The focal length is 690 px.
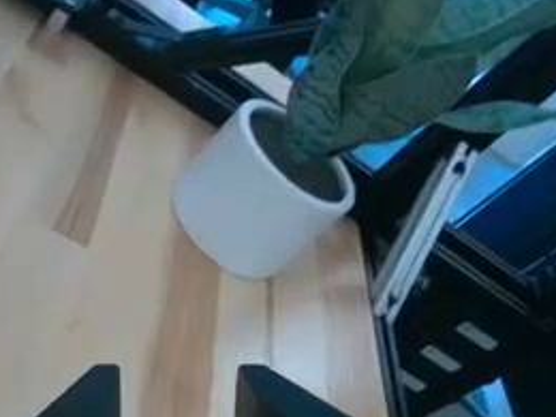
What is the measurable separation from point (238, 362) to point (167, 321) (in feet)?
0.165

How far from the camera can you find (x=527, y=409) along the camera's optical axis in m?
2.451

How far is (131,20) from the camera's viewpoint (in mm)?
543

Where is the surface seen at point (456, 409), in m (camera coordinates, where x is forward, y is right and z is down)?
(2.339, 0.557, 0.648)

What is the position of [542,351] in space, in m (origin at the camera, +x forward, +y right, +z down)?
(0.721, 0.246, 0.139)

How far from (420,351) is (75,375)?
47.1 cm

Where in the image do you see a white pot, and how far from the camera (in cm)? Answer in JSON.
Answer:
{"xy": [270, 191], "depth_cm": 42.2}

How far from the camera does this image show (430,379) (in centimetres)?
73.5

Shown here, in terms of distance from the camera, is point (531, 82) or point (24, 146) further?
point (531, 82)

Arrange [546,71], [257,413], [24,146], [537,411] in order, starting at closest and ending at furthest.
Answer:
1. [257,413]
2. [24,146]
3. [546,71]
4. [537,411]

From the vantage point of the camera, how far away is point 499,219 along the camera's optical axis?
291.4 centimetres

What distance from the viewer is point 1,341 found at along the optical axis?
0.958 ft

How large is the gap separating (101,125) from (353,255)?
24.1 cm

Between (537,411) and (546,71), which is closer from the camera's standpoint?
(546,71)

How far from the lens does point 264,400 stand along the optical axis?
0.091 metres

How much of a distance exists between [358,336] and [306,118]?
0.560 ft

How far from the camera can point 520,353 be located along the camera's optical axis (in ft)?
2.364

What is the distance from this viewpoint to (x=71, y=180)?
1.325 feet
